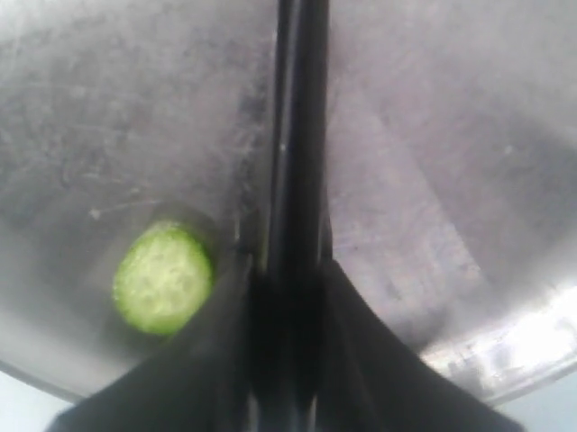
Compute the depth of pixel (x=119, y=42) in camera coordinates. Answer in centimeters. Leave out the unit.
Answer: 10.2
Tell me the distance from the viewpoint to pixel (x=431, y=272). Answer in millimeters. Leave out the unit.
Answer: 120
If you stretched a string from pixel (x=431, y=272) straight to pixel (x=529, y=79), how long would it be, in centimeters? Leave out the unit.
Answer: 5.4
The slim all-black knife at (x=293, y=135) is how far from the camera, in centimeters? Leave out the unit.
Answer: 10.4
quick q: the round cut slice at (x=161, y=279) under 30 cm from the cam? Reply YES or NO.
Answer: YES
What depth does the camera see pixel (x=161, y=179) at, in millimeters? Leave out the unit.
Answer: 111
